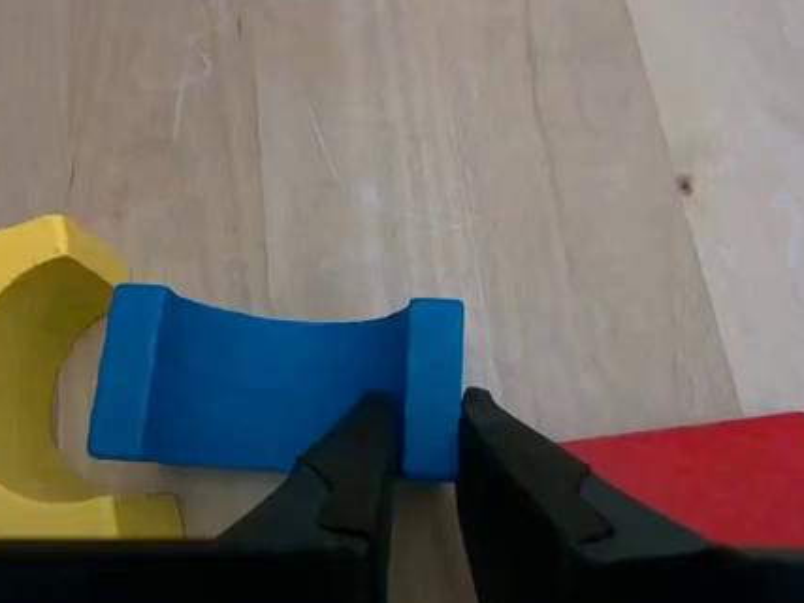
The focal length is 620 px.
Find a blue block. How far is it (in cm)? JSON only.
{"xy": [228, 387], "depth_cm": 11.6}
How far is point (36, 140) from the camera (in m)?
0.148
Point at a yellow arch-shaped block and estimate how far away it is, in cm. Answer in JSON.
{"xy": [12, 289], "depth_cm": 10.7}
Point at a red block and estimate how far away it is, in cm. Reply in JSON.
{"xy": [735, 477], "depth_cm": 11.5}
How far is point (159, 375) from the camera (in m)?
0.107
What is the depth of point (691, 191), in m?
0.135
